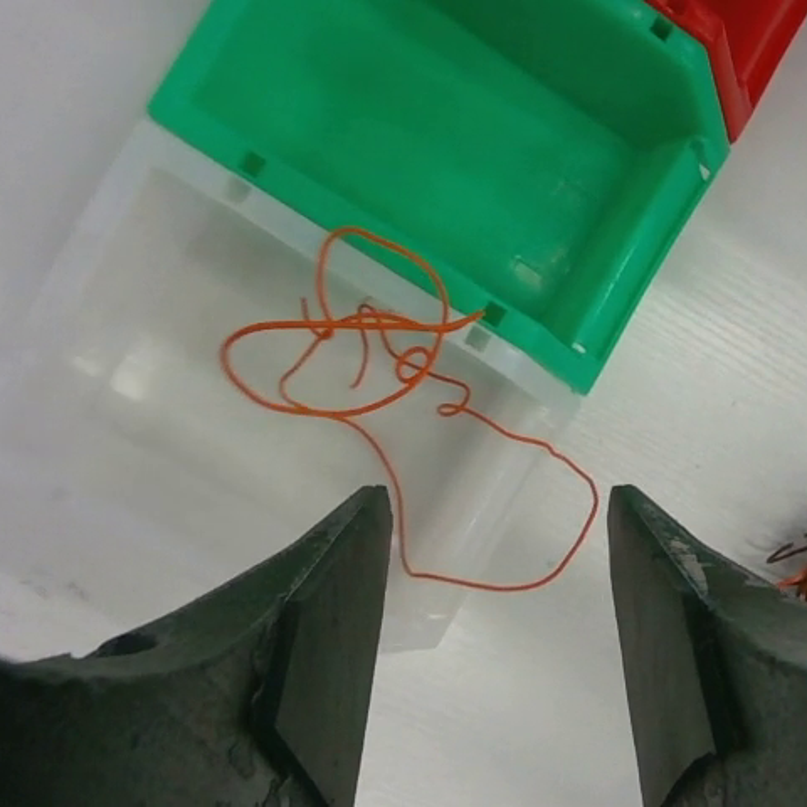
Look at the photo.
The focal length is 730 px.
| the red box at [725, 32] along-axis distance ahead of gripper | 7 inches. |
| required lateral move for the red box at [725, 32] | Right. |
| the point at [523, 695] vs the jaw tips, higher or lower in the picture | Lower. |
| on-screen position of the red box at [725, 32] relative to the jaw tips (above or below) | Above. |
